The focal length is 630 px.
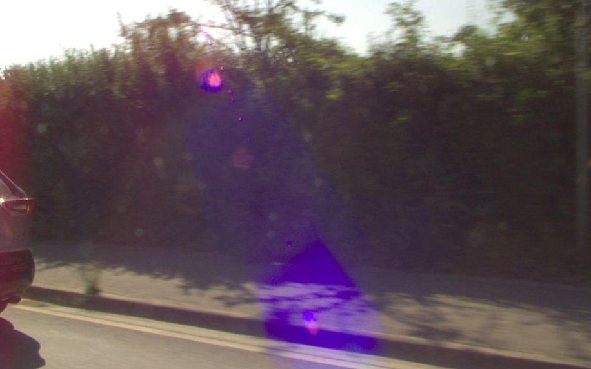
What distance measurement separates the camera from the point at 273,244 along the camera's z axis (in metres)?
8.72

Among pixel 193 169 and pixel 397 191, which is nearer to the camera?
pixel 397 191

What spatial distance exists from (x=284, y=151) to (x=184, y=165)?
1681 mm

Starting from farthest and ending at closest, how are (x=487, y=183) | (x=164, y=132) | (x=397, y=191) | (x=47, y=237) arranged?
(x=164, y=132) → (x=397, y=191) → (x=487, y=183) → (x=47, y=237)

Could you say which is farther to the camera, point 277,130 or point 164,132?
point 164,132

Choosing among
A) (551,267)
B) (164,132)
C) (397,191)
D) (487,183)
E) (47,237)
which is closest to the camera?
(47,237)

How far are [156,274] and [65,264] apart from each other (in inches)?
105

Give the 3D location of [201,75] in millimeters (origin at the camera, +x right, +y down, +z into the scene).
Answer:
(-1456, -1618, 9609)

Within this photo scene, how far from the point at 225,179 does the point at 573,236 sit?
4694 mm

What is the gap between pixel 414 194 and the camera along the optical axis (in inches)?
320

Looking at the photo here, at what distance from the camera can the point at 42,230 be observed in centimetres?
497

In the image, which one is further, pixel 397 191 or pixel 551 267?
pixel 397 191

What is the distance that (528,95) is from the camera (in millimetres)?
7225

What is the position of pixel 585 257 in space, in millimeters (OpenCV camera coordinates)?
(3036, 739, 6932)

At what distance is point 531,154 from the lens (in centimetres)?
760

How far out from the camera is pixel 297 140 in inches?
348

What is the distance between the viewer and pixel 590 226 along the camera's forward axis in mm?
7045

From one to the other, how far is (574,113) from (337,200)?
2976mm

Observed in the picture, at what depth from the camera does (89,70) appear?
1051 centimetres

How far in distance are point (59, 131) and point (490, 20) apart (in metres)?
7.28

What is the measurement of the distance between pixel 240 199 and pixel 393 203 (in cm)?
241

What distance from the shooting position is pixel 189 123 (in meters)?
9.66

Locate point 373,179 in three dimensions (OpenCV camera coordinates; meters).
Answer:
(1.00, -0.07, 8.30)
